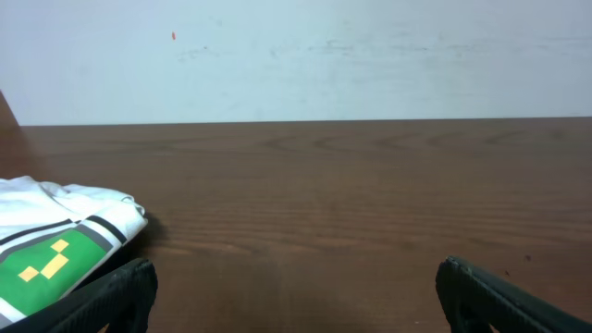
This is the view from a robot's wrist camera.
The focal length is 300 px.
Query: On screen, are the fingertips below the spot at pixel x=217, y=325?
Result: No.
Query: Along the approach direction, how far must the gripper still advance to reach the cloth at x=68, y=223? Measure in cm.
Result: Something like 13.8 centimetres.
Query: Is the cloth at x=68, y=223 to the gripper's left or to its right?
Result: left
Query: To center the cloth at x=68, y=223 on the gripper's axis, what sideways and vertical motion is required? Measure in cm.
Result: It's 19.8 centimetres to the left and 8.5 centimetres down in the gripper's frame.
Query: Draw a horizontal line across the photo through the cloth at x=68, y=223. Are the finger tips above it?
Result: No.
